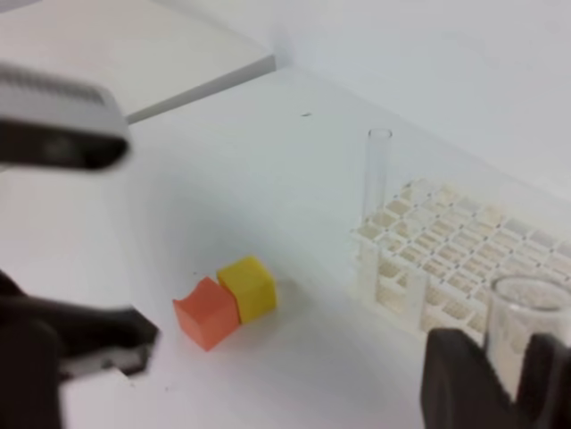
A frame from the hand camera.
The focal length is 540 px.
Input: depth of the spot at pixel (x=278, y=402)
Answer in inches.
Output: 13.4 in
Input: In this image, is the spot at pixel (x=445, y=151) over 31 in away from the camera?
Output: No
Input: Distance of the spot at pixel (x=401, y=152) relative to the spot at pixel (x=354, y=110), in inches?
Output: 3.6 in
Input: Measure the straight-line distance from the spot at pixel (x=461, y=91) to the spot at pixel (x=445, y=151). Answer in inches.
Output: 2.3 in
Input: Camera distance of the spot at pixel (x=461, y=91), in inches?
Output: 19.8 in
Input: Please estimate how far the spot at pixel (x=278, y=402) lies from the spot at pixel (x=343, y=47). Answer in inches.
Output: 17.2 in
Input: Tell me the distance between the camera and the spot at pixel (x=354, y=110). Answer in inches.
Output: 23.8 in
Input: From the camera's point of view, how much farther is the spot at pixel (x=343, y=47) than the spot at pixel (x=401, y=152), in inches?
Output: 3.5 in
